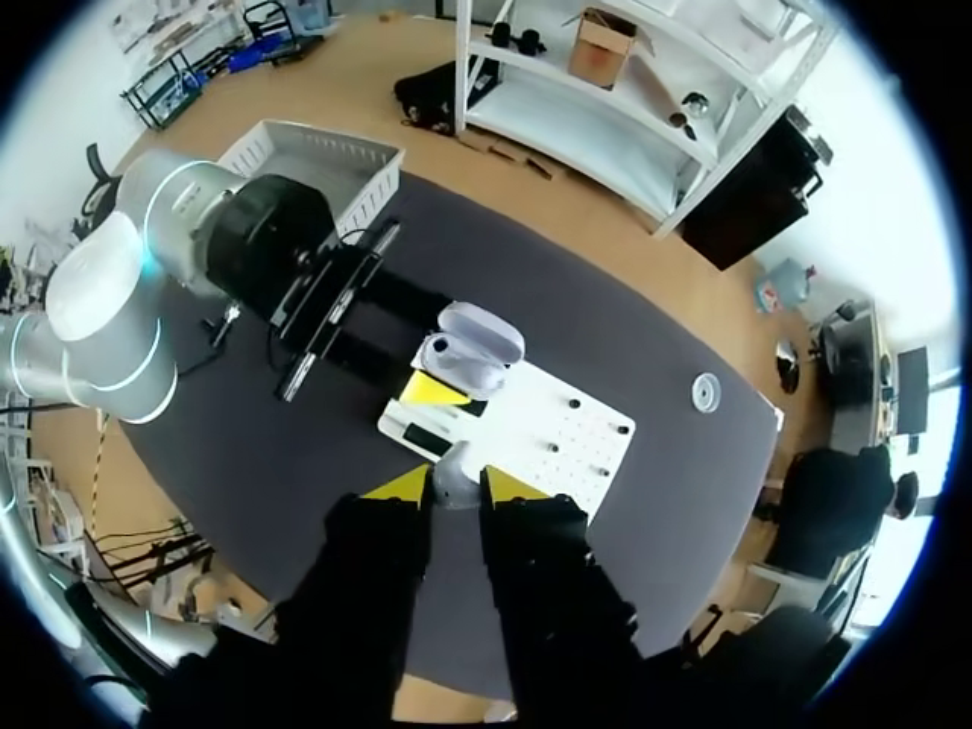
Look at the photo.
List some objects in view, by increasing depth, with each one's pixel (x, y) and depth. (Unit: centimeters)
1. white pegboard plate: [541, 430]; 37.1 cm
2. white plastic basket: [357, 176]; 44.3 cm
3. black backpack: [426, 99]; 125.0 cm
4. white metal shelf: [600, 143]; 125.3 cm

